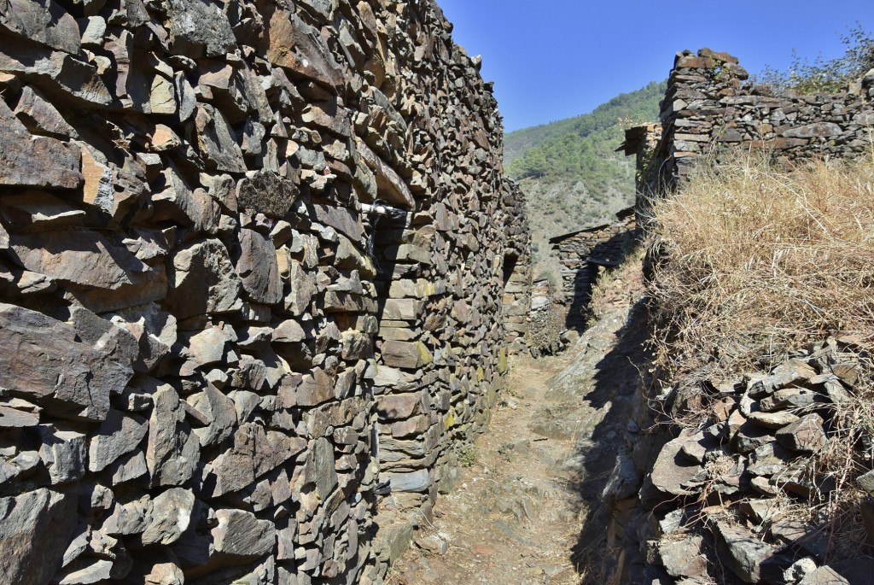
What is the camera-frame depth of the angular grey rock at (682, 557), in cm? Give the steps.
Edge pixels: (660, 557), (705, 557)
Actual size across the view ≈ 20.3 cm
Apparent size = 705 - 660 = 45 px
Focal length ≈ 560 px
Depth = focal length · actual size / apparent size = 560 · 20.3 / 45 = 252.6 cm
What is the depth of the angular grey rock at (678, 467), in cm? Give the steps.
Edge pixels: (677, 437), (677, 496)
Actual size across the view ≈ 30.9 cm
Apparent size = 496 - 437 = 59 px
Depth = focal length · actual size / apparent size = 560 · 30.9 / 59 = 293.3 cm
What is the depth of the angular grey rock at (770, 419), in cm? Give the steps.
Edge pixels: (748, 418), (799, 417)
Actual size across the view ≈ 23.6 cm
Apparent size = √((799 - 748)² + (418 - 417)²) = 51 px
Depth = focal length · actual size / apparent size = 560 · 23.6 / 51 = 259.1 cm
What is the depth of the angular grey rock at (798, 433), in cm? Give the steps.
Edge pixels: (775, 437), (826, 437)
Actual size across the view ≈ 22.4 cm
Apparent size = 826 - 775 = 51 px
Depth = focal length · actual size / apparent size = 560 · 22.4 / 51 = 246.0 cm
